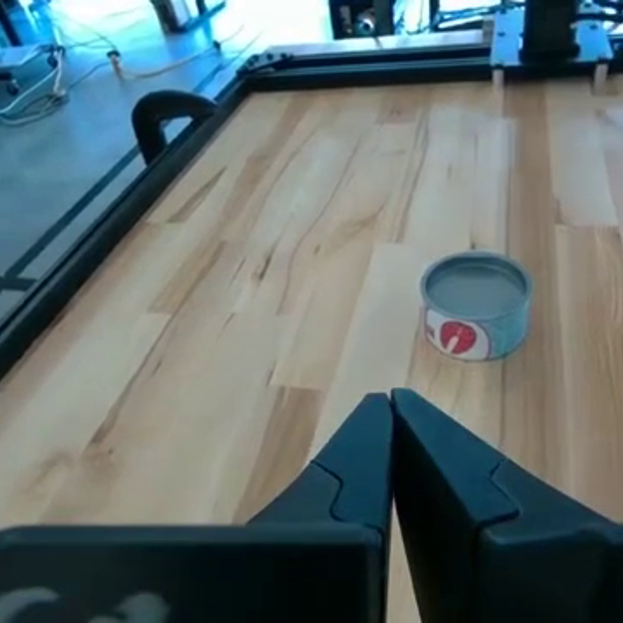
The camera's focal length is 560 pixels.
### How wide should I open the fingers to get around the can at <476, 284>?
Around 5.9 centimetres across.

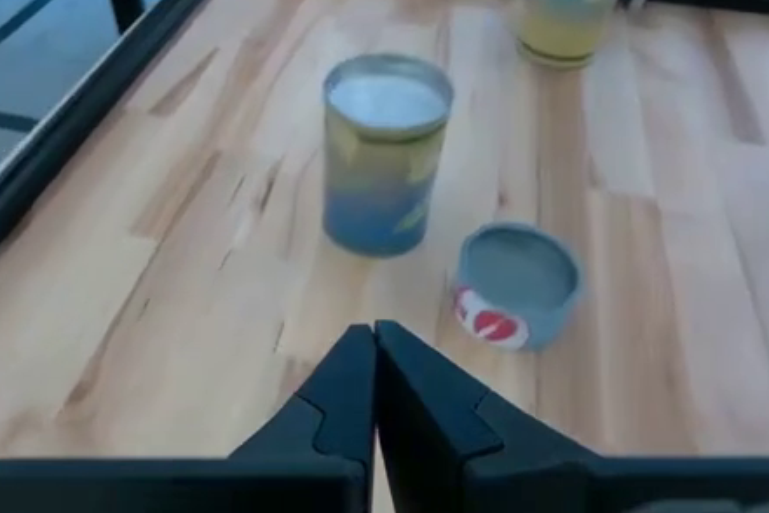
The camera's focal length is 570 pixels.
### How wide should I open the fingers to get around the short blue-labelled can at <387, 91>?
Around 6.0 centimetres across.

